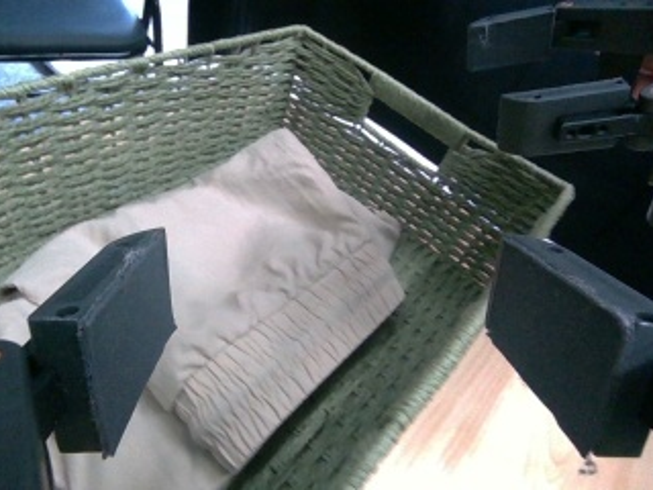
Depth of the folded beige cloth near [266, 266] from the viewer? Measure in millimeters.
About 301 mm.
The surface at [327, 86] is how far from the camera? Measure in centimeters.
About 39.4 cm.
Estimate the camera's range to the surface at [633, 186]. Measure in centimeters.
About 101.6 cm.
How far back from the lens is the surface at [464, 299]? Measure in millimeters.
About 368 mm.
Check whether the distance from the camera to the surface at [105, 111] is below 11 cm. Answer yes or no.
No.
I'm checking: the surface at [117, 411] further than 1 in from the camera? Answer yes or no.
Yes.
